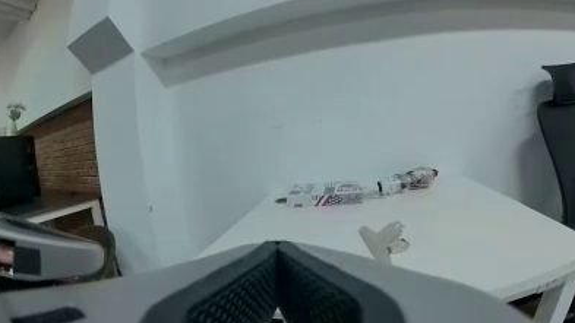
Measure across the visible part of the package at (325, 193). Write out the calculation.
Real size ≈ 26.0 cm
Endpoints: (287, 195), (363, 192)
Size in the image = sqrt((363 - 287)^2 + (195 - 192)^2) = 76 px
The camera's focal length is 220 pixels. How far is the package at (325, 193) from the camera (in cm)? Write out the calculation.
Depth = focal length * real size / size in the image = 220 * 26.0 / 76 = 75.3 cm
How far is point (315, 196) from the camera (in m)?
0.723
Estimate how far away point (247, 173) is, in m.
0.969
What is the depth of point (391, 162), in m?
0.794
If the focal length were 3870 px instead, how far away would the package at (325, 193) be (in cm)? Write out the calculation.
Depth = focal length * real size / size in the image = 3870 * 26.0 / 76 = 1323.9 cm
